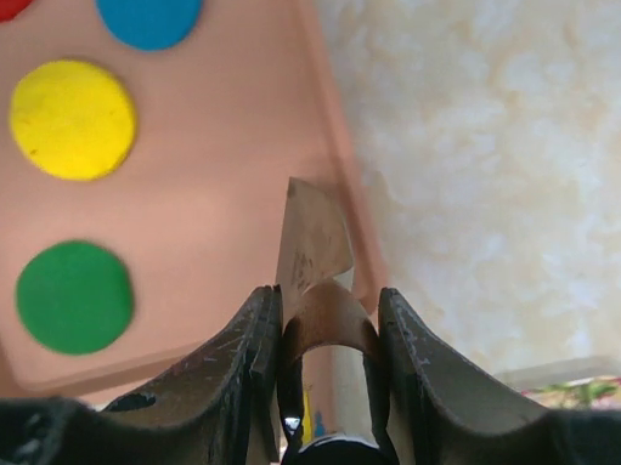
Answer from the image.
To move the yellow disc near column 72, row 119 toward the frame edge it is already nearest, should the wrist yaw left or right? right
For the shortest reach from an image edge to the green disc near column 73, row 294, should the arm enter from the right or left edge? left
